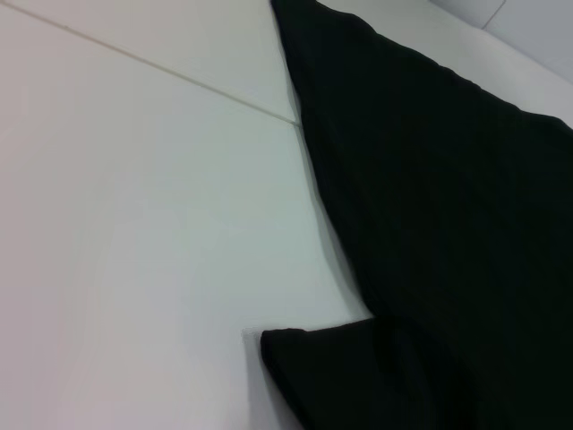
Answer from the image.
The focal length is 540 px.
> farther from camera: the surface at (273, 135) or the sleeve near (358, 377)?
The surface at (273, 135), I'd say.
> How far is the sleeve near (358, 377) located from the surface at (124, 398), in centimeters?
roughly 10.2 cm
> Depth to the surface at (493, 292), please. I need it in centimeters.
The surface at (493, 292) sits about 35.3 cm away.
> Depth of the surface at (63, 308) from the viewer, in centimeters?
I'd estimate 19.0 cm.
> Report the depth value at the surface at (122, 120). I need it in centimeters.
Roughly 28.0 cm.
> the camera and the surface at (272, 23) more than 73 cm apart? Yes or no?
No.
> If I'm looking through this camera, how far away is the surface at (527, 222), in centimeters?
Its depth is about 46.8 cm.
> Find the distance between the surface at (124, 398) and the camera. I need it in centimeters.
That's 17.9 cm.
